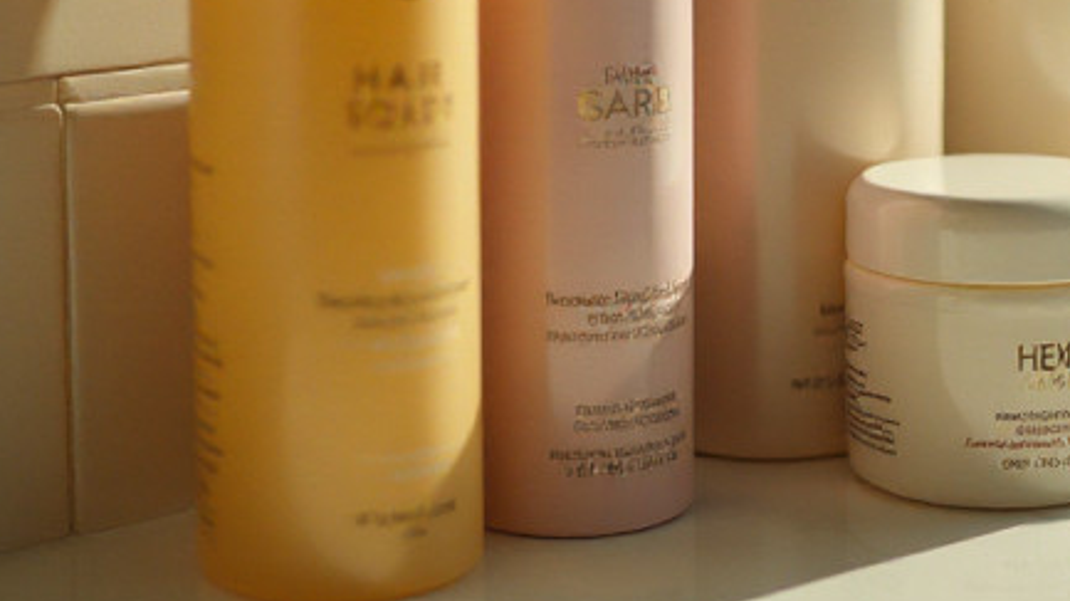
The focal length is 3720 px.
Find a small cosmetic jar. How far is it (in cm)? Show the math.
Pixel: (994, 330)
Opposite edges: (992, 157), (999, 505)
Apparent size = √((999 - 992)² + (505 - 157)²) = 348 px
True size ≈ 7.1 cm
Distance from the camera = focal length × true size / apparent size = 3720 × 7.1 / 348 = 75.9 cm
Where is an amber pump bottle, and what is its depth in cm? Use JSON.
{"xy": [334, 97], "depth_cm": 69.3}
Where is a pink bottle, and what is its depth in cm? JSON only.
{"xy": [584, 129], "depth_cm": 73.2}
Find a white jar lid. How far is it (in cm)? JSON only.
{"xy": [994, 221], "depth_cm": 74.9}
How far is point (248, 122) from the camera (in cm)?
69.6
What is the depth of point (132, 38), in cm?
76.7
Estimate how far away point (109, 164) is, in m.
0.765
